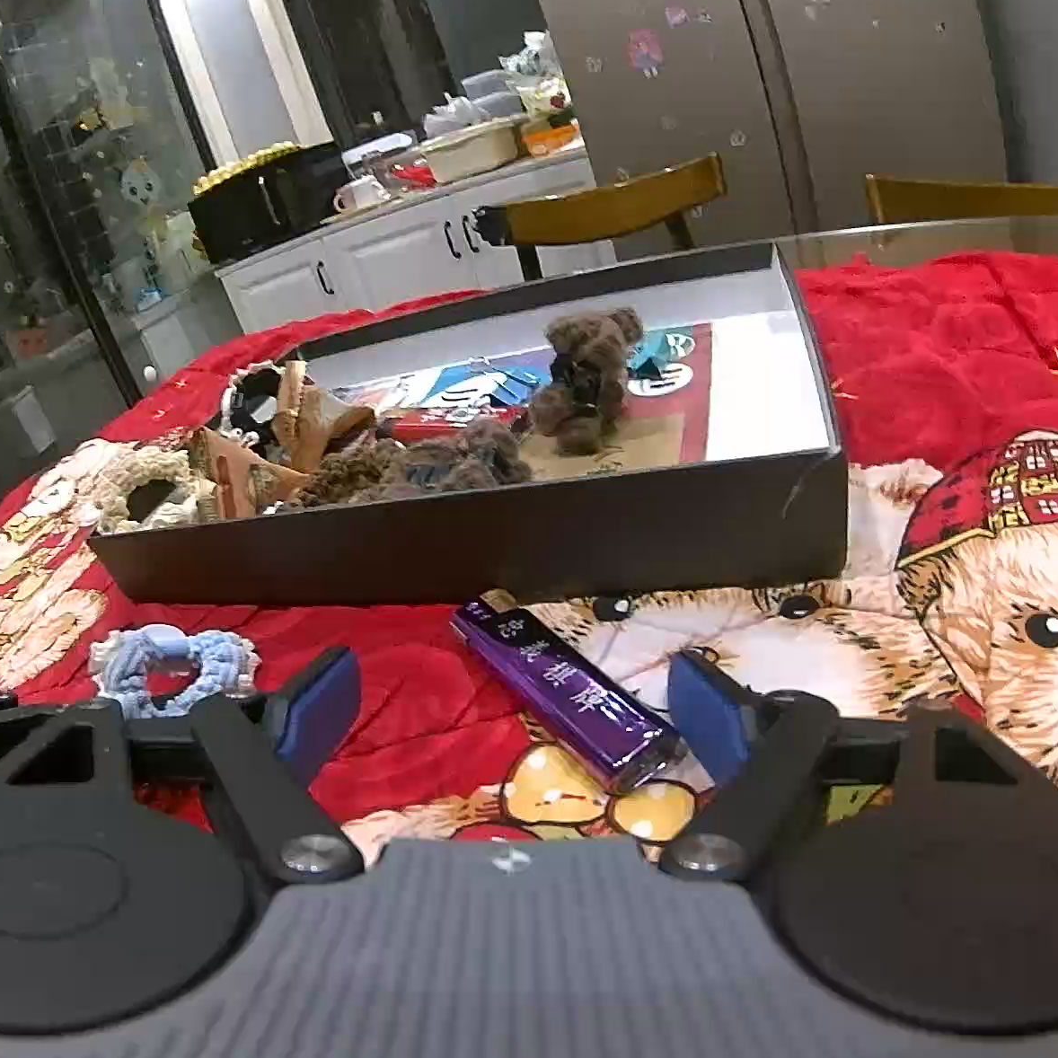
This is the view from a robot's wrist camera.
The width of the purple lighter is 2 cm.
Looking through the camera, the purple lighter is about 14 cm away.
